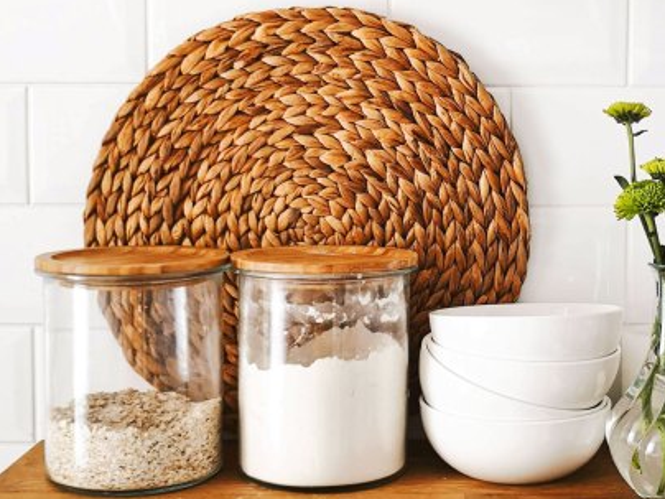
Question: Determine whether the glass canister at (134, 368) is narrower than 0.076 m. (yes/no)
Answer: no

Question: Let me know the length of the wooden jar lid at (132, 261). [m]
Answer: 0.142

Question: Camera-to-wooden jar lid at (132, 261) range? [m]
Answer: 1.174

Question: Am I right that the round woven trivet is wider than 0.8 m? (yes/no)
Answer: no

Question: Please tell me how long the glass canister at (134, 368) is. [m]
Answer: 0.179

